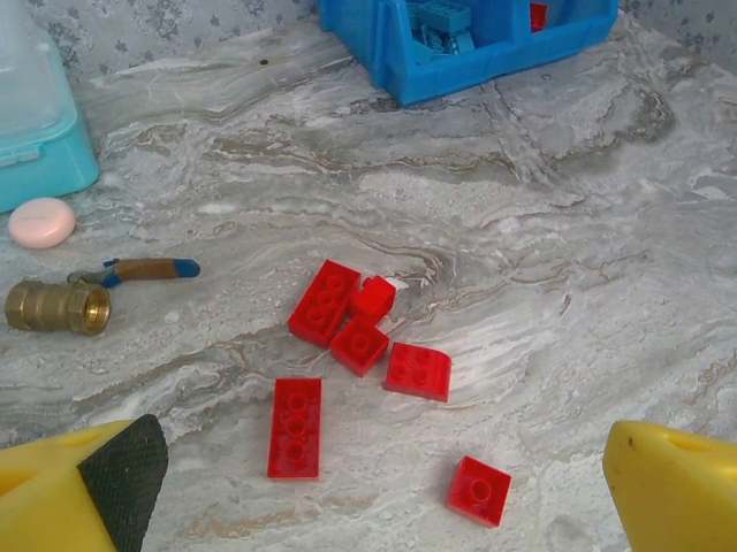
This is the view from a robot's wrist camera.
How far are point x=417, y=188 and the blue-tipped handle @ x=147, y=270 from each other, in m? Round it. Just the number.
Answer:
0.25
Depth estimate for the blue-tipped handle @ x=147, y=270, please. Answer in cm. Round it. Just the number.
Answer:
36
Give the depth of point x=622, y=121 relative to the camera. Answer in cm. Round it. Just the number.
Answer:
53
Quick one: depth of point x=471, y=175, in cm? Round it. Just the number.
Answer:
46
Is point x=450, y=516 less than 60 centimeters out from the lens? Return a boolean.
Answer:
true
